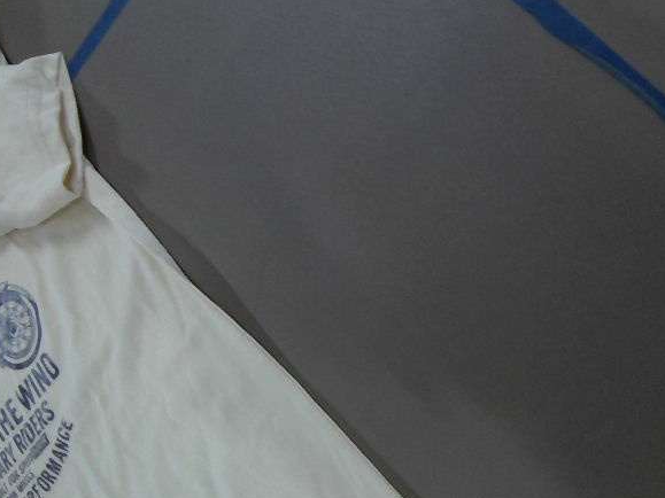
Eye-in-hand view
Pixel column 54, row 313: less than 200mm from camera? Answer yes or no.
no

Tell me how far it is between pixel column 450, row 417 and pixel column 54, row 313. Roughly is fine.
237mm

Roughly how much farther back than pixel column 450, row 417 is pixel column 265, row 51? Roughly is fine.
35mm

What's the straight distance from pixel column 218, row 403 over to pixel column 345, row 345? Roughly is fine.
76mm

